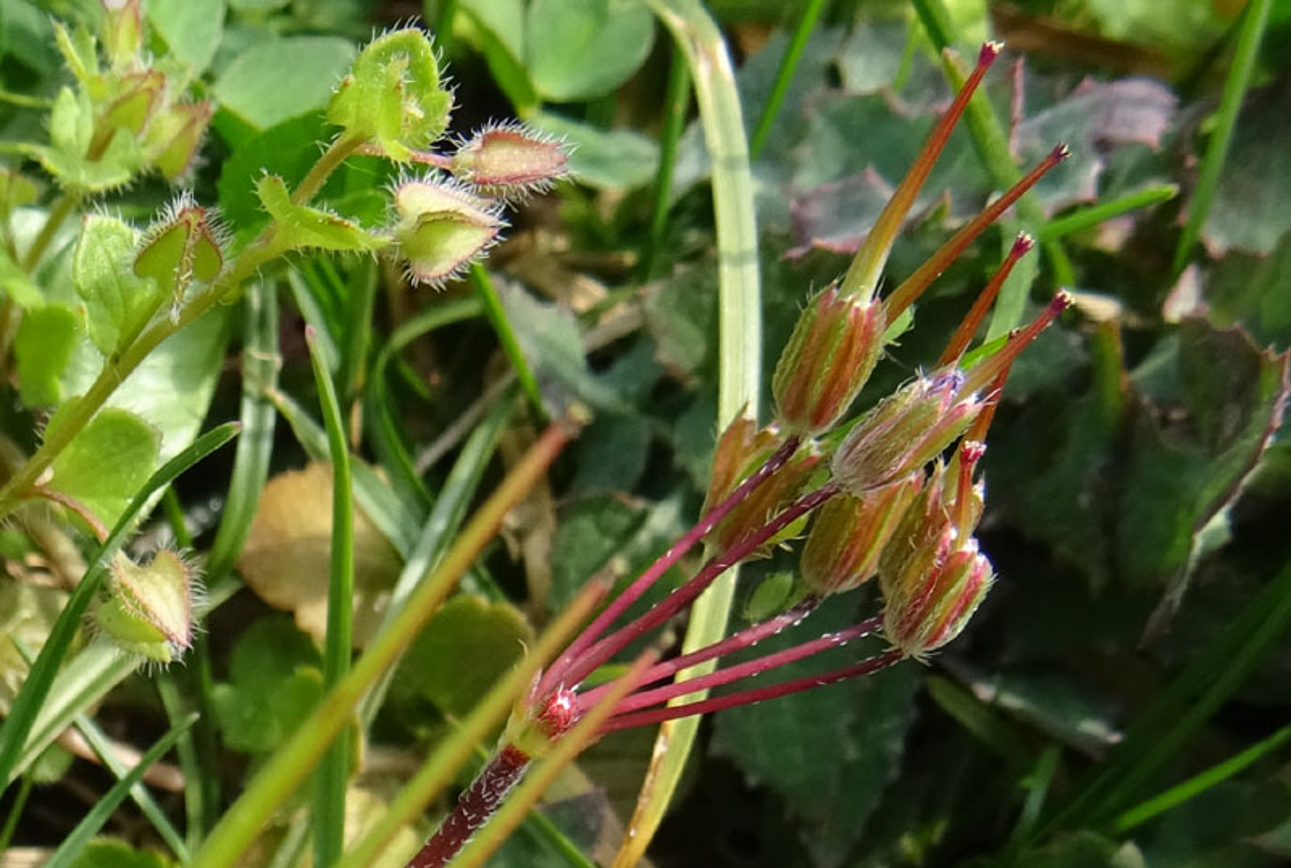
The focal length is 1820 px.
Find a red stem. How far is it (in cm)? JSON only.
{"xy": [752, 694], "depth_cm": 7.4}
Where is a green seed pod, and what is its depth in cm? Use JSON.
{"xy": [827, 360], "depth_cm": 7.4}
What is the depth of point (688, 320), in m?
0.10
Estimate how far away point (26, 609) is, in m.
0.09
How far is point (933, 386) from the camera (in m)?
0.07
